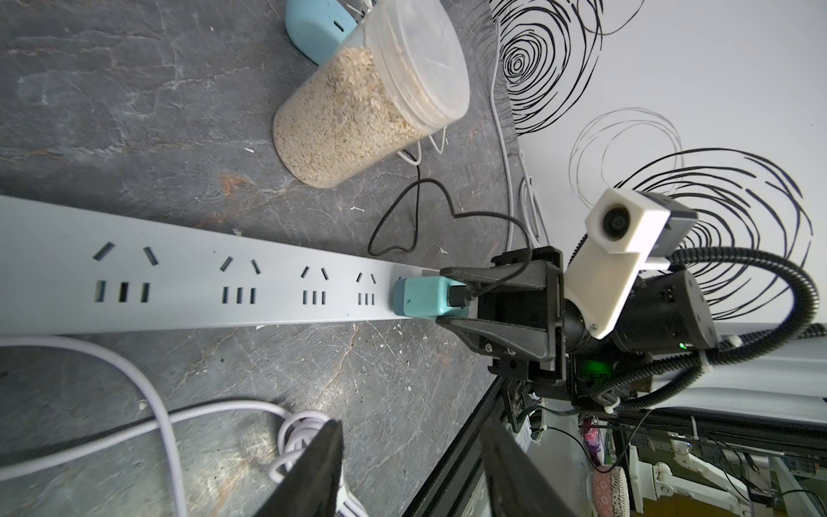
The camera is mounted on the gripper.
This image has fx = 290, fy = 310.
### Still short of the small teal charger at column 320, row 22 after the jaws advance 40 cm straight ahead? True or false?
False

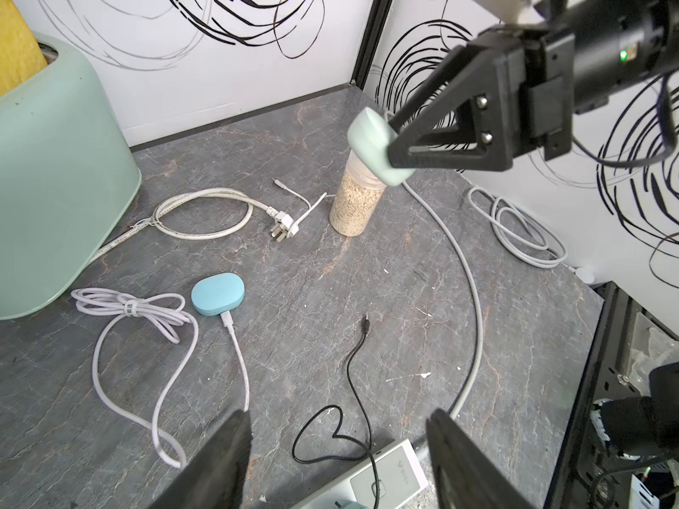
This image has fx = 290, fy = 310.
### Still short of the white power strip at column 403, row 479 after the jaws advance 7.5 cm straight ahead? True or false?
True

